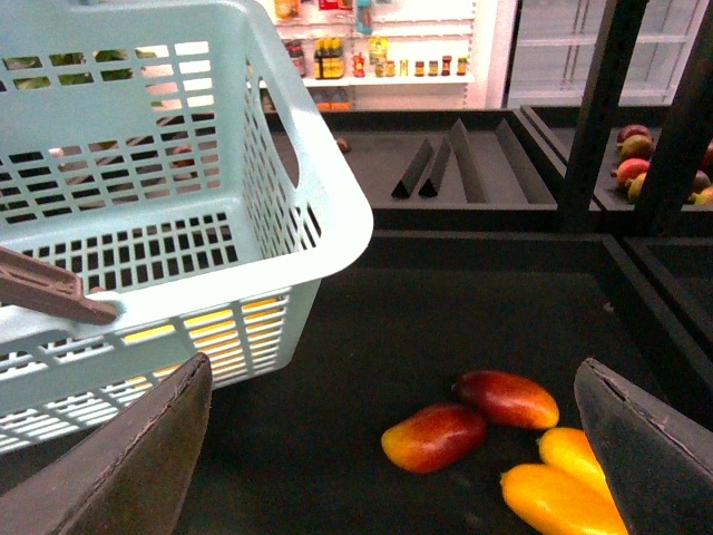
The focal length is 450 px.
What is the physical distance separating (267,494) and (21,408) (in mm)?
303

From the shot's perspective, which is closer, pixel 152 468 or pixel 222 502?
pixel 152 468

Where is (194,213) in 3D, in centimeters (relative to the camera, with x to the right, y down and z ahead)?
(-16.8, -6.1, 45.8)

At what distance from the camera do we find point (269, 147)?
323 millimetres

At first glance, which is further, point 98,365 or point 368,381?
point 368,381

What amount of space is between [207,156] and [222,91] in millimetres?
79

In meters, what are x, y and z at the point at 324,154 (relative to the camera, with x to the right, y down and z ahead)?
(-0.018, -0.065, 0.244)

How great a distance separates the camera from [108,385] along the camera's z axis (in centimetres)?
25.8

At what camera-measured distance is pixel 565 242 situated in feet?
2.611

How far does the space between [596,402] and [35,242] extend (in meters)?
0.492

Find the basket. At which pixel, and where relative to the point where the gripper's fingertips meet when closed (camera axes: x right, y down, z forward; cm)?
(313,211), offset (-3.3, -5.8, 15.5)

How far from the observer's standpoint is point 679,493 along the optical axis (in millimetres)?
72

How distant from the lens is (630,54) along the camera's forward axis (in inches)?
25.41

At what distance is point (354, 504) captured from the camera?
0.469 metres

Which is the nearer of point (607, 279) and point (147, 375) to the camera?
point (147, 375)

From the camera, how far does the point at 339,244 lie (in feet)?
0.673

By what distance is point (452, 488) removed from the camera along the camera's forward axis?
1.574 ft

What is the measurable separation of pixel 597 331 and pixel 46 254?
2.425ft
